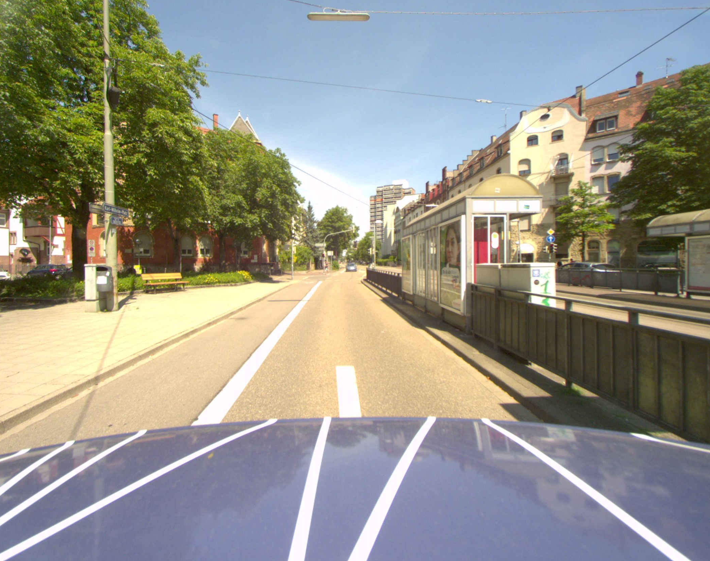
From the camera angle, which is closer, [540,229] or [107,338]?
[107,338]

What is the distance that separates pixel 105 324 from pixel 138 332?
4.44 ft

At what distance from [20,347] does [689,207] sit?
100ft

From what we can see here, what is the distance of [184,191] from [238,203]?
235 inches

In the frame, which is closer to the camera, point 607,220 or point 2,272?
point 2,272

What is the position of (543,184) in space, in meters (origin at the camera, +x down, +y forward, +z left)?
(-11.62, 38.76, -22.42)

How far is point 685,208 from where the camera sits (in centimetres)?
1974

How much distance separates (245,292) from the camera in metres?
15.4

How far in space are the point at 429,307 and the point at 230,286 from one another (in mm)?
12658

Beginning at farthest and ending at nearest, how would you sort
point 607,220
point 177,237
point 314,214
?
point 314,214 → point 607,220 → point 177,237

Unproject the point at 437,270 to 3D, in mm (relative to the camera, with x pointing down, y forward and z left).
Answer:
(-257, 7491, -1901)

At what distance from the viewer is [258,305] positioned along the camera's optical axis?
1205 centimetres

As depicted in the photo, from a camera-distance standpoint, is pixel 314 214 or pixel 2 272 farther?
pixel 314 214

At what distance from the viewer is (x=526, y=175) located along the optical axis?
39437 mm

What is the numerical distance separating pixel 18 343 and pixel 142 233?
2958cm

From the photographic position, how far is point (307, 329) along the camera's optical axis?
298 inches

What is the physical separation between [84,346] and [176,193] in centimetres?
1116

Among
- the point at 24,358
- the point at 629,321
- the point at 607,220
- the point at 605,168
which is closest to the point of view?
the point at 24,358

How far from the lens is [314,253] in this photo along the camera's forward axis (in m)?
55.2

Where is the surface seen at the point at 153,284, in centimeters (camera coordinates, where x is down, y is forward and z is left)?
(16, 1306, 908)

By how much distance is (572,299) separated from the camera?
13495 mm

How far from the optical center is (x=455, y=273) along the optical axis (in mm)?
6192

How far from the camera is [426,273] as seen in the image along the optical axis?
833 cm
